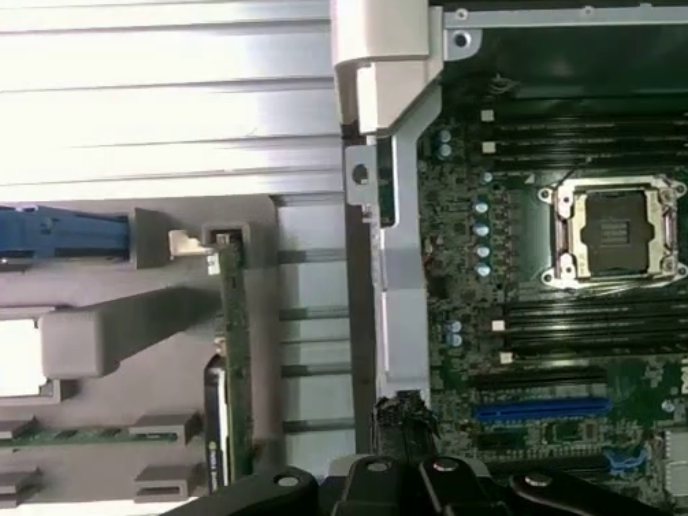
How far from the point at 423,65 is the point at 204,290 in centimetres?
23.0

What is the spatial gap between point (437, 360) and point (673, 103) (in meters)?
0.233

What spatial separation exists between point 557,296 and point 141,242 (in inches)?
10.69

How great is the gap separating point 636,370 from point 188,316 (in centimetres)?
30.9

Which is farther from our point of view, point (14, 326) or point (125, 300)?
point (14, 326)

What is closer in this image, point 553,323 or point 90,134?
point 553,323

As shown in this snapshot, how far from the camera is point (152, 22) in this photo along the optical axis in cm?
37.6

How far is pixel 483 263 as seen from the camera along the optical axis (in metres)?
0.354

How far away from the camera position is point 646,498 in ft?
1.169

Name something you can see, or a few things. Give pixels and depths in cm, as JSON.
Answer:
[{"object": "gpu", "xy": [227, 367], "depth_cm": 29.8}, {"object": "holder", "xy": [103, 338], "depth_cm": 23.7}]

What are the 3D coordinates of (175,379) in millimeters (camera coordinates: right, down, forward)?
(-115, 84, 377)

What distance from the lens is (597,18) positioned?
0.673 ft

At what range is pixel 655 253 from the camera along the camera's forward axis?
0.347 metres

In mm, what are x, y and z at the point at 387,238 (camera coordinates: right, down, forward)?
(18, -8, 223)

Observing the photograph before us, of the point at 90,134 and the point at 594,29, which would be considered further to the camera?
the point at 90,134

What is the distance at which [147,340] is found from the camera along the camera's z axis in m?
0.297

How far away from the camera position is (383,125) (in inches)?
8.27

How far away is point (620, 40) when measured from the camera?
230mm
